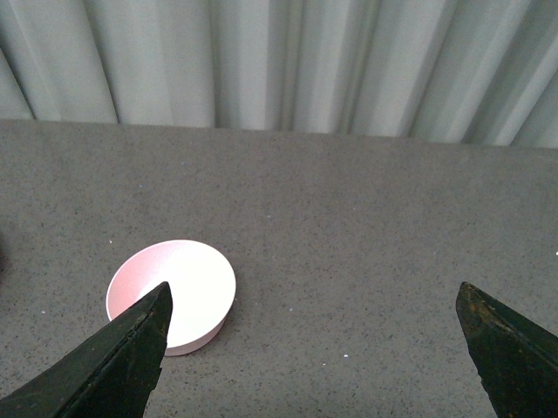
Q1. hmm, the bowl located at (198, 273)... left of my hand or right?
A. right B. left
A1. B

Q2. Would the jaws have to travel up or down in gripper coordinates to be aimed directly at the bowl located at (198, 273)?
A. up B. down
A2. B

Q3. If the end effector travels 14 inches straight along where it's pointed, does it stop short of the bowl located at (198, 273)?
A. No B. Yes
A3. A

